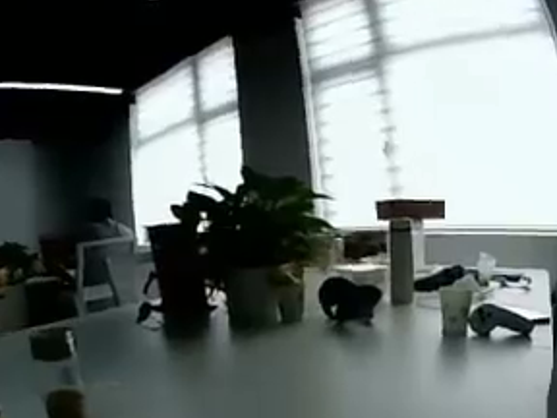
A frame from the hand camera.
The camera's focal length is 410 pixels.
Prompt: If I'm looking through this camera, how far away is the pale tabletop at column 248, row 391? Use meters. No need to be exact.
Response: About 0.5 m

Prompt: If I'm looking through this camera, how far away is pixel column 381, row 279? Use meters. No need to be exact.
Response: About 1.1 m

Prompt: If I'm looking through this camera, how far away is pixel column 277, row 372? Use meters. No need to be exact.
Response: About 0.6 m

